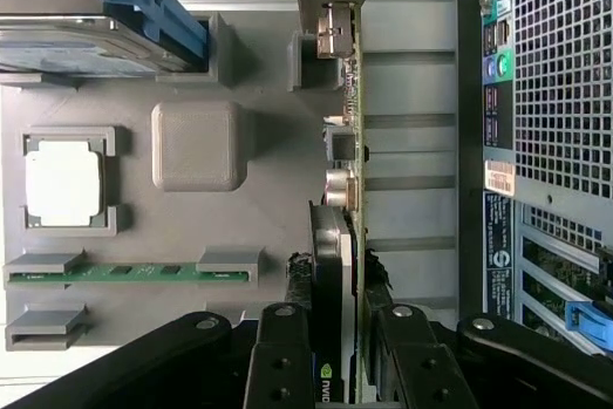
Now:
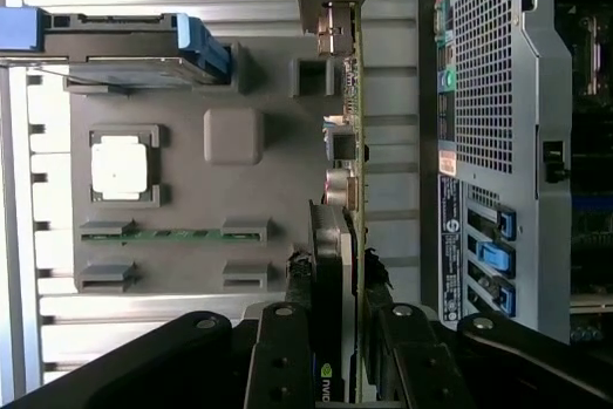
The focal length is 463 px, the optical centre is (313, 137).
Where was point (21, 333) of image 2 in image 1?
out of view
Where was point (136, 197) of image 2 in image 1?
[86, 222]
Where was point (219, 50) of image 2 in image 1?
[187, 21]
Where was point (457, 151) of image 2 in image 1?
[518, 163]
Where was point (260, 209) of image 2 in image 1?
[250, 236]
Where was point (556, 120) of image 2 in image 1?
out of view
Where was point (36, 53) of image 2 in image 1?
out of view
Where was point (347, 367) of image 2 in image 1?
moved
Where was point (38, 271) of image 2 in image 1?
out of view
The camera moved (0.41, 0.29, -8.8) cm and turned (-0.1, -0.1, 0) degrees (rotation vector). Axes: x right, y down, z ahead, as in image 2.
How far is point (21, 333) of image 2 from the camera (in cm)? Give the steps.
Match in image 1: out of view, so can't triangulate
Estimated depth ≈ 38.3 cm
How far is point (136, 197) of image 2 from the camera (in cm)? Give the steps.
Match in image 1: (86, 222)
Lens distortion: small
Corrected for the turn = (86, 222) rotated by (0.1, 0.1, 0) degrees = (87, 221)
Shift in x = 87 − 136 = -49 px
Pixels from centre = 87 − 313 = -226 px
Depth = (focal length × move right − pixels from centre × move ahead) / shift = (463 × 0.41 − (-226) × (-8.8)) / (-49) = (189.83 − 1988.8) / (-49) = -1798.97 / (-49) = 36.7 cm
